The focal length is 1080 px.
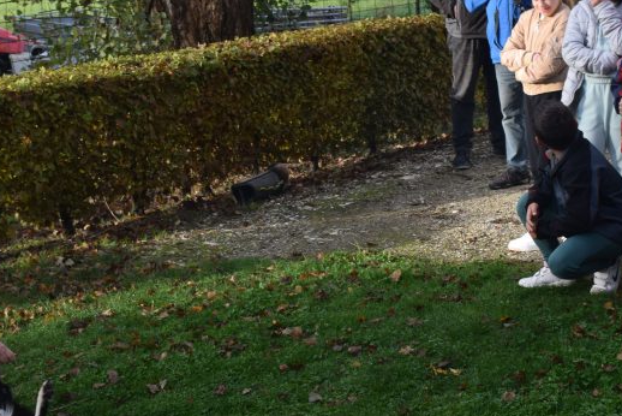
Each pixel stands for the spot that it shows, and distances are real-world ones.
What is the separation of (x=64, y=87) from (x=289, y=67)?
7.85ft

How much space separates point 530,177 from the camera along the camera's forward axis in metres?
9.58

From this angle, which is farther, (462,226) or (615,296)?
(462,226)

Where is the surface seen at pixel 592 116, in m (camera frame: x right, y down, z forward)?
(1.86, -0.61, 7.06)

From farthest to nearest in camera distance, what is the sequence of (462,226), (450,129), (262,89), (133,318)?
1. (450,129)
2. (262,89)
3. (462,226)
4. (133,318)

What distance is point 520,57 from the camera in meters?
7.98

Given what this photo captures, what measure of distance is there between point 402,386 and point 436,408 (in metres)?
0.33

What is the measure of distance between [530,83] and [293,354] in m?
2.96

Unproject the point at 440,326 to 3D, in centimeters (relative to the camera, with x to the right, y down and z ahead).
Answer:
(77, 71, 641)

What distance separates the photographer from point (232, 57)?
1007cm

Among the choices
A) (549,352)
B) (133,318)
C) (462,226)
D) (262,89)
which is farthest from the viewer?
(262,89)

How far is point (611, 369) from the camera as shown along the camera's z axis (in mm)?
5565

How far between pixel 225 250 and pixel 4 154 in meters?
1.94

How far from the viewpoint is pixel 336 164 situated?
1144 centimetres

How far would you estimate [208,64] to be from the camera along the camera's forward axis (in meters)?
9.86

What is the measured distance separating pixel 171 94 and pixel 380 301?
350 centimetres

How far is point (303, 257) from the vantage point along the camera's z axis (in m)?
8.31

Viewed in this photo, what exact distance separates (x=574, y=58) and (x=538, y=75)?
2.86 ft

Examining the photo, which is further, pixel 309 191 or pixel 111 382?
pixel 309 191

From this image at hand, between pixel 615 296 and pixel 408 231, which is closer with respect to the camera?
pixel 615 296

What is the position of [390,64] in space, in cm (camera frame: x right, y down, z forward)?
(86, -154, 1157)

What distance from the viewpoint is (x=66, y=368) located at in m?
6.47

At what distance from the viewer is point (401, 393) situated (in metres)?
5.66
